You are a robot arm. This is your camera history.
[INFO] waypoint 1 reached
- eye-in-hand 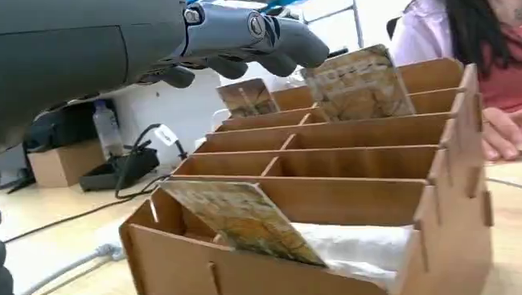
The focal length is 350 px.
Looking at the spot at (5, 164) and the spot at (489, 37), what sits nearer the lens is the spot at (489, 37).
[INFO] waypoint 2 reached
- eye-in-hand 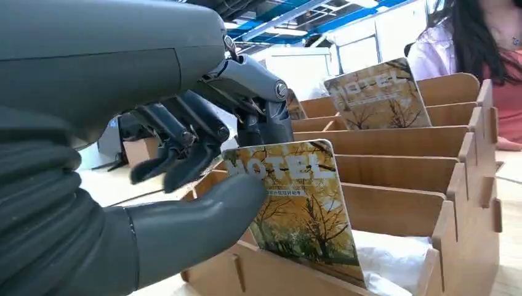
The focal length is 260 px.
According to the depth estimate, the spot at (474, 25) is 64 cm from the camera.
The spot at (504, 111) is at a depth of 64 cm.
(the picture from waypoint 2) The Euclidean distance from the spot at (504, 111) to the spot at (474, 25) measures 22 cm.
